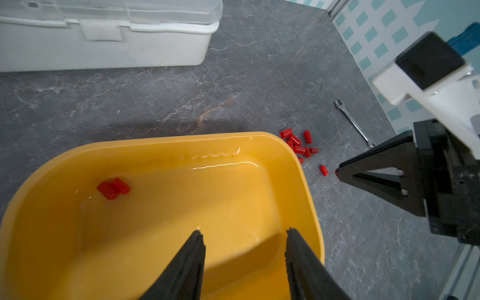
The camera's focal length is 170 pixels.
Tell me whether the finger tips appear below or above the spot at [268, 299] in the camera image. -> Above
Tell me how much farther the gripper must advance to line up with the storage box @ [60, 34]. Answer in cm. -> 12.6 cm
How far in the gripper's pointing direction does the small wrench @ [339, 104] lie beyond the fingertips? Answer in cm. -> 32.8 cm
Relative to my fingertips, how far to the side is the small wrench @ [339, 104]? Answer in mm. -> 227 mm right
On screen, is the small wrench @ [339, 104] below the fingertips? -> No
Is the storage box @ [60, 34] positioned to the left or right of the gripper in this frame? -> Left
